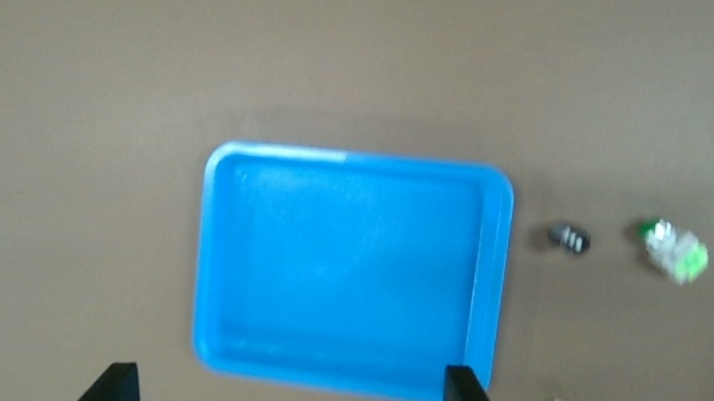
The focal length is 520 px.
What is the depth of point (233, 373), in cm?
62.3
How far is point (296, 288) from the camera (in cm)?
60.3
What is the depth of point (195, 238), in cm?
61.6
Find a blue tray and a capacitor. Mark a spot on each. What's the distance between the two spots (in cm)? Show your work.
Blue tray: at (350, 268), depth ≈ 59.3 cm
Capacitor: at (574, 239), depth ≈ 51.7 cm
Offset in the image plane ≈ 22.3 cm
Depth offset = 59.3 − 51.7 = 7.6 cm
Straight-line distance = √(offset in the image plane² + depth offset²) = √(22.3² + 7.6²) = 23.6 cm
